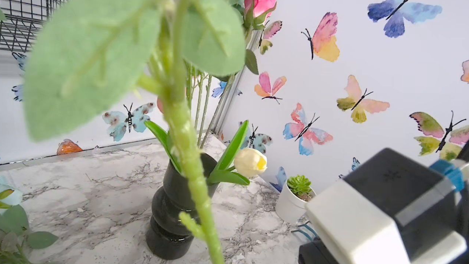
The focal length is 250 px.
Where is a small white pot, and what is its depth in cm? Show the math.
Location: (289, 205)
Opposite edges: (279, 196), (300, 216)
Span in pixels = √((300 - 279)² + (216 - 196)²) = 29 px
True span ≈ 7.4 cm
Depth = focal length · true span / span in pixels = 250 · 7.4 / 29 = 63.8 cm
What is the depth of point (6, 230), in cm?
39.0
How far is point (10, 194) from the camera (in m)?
0.437
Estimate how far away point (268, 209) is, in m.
0.698
